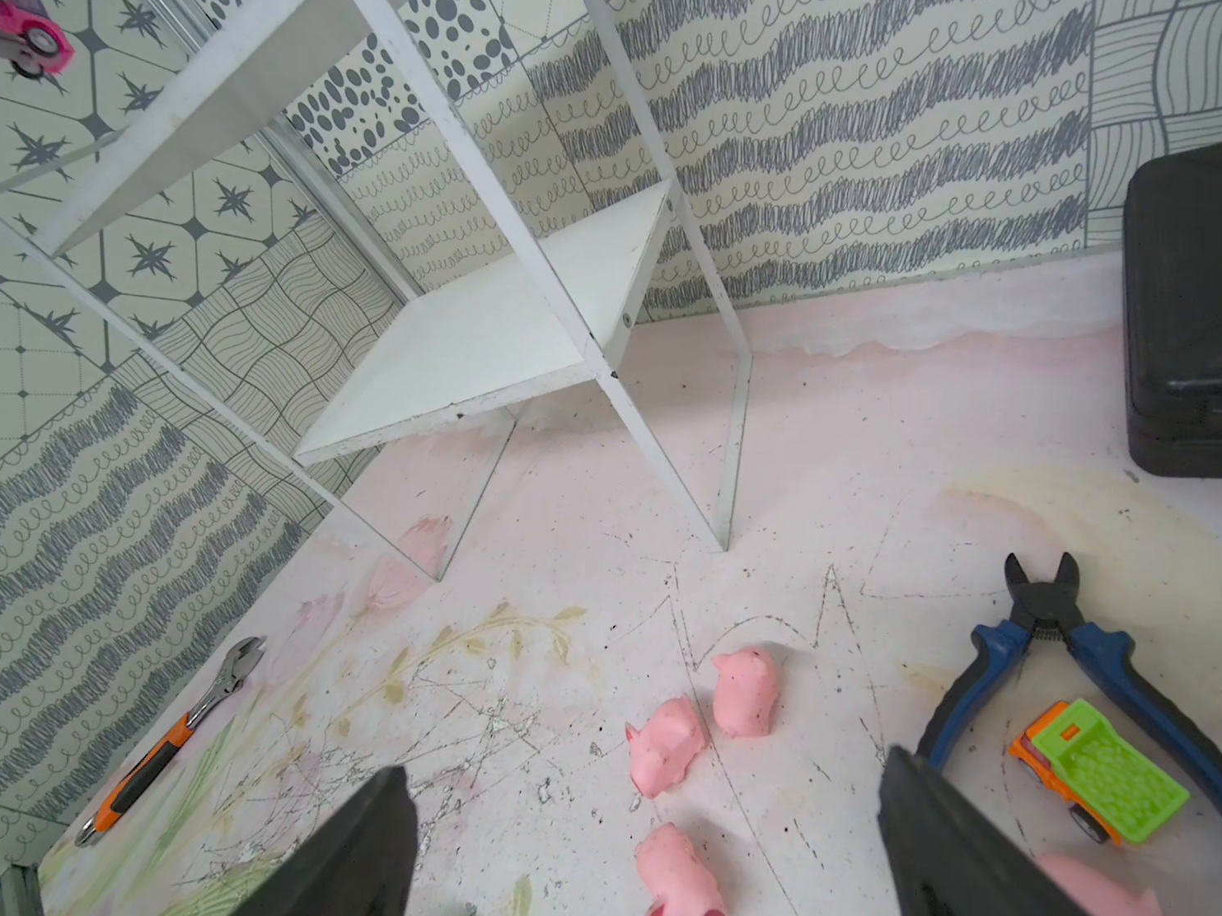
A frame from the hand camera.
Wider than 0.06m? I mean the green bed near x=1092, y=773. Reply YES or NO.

NO

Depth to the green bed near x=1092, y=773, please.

19.9cm

